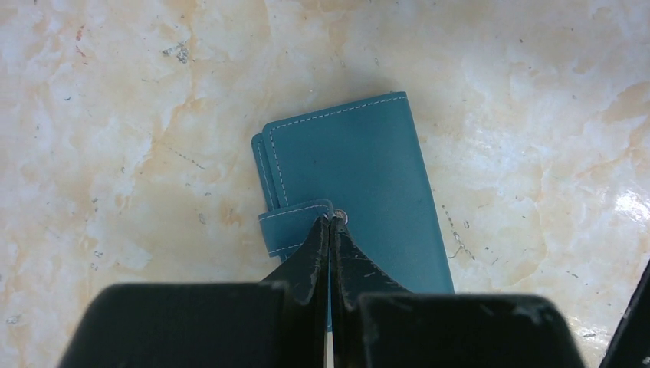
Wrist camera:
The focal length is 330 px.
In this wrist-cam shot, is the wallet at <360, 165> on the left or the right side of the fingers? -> right
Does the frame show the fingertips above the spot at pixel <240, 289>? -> yes
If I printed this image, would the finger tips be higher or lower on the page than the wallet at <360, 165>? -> lower
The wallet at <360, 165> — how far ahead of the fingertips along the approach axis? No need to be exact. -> 1 in
